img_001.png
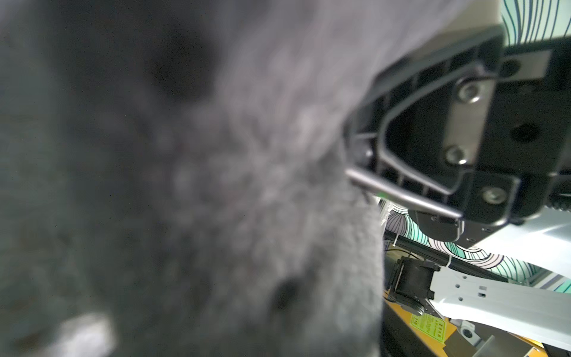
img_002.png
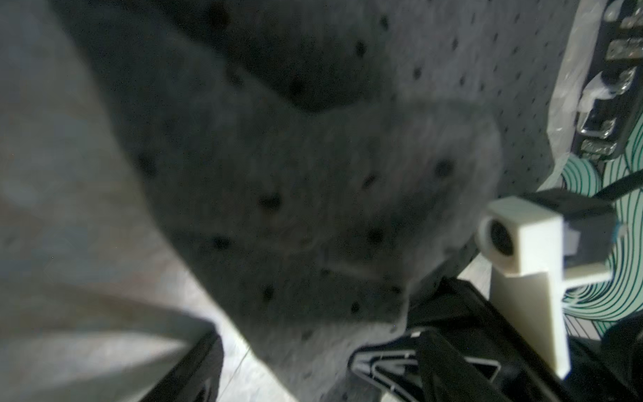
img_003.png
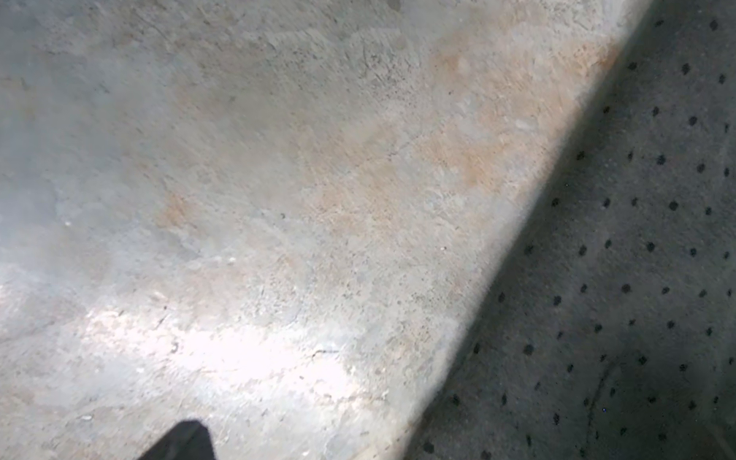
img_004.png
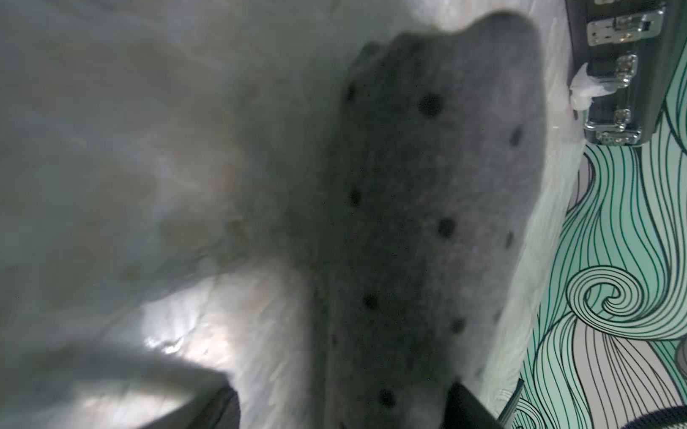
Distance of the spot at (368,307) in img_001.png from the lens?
2.6 inches.
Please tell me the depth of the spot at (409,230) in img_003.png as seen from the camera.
Roughly 7.4 inches.
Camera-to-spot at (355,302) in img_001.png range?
The depth is 2.5 inches.
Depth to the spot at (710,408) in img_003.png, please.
Depth: 9.5 inches.
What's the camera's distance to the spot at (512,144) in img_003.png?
Its depth is about 7.4 inches.
